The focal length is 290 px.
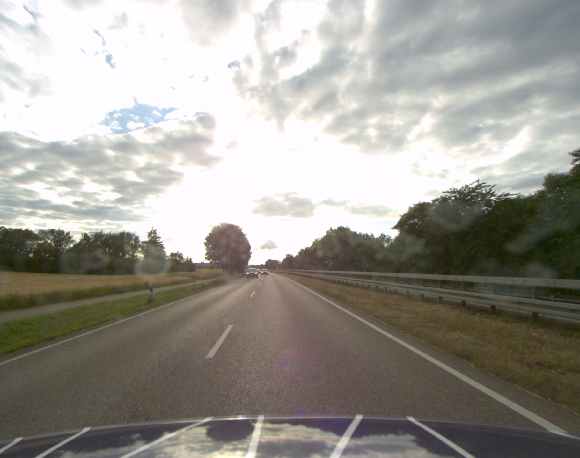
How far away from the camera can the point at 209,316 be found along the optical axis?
990cm

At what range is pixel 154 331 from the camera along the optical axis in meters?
7.35

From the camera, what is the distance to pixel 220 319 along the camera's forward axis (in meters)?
9.16

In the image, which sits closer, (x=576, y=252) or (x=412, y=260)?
(x=576, y=252)

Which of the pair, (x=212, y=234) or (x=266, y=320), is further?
(x=212, y=234)

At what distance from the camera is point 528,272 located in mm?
22861

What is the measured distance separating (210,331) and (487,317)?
8179mm

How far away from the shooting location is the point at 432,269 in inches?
1403

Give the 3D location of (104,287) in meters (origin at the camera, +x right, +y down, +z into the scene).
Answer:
(-17.16, 5.34, 24.72)

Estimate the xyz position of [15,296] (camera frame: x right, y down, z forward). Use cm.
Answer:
(-1586, 382, 1485)

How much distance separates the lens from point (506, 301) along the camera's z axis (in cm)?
813

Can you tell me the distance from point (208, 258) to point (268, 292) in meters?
48.1

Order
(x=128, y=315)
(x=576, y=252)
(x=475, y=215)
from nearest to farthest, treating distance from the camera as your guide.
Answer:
(x=128, y=315) → (x=576, y=252) → (x=475, y=215)

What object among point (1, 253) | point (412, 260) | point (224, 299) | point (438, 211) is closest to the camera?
point (224, 299)

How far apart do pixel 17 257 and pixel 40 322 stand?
197 ft

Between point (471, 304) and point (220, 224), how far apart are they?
5928cm

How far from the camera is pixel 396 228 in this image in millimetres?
38958

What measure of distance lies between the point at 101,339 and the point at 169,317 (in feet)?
10.1

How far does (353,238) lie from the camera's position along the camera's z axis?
6387 cm

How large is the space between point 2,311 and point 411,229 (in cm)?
3647

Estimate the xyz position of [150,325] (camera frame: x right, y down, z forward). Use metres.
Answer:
(-4.28, 2.92, 8.15)

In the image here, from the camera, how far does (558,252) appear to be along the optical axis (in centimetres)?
2099

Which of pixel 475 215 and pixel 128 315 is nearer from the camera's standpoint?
pixel 128 315
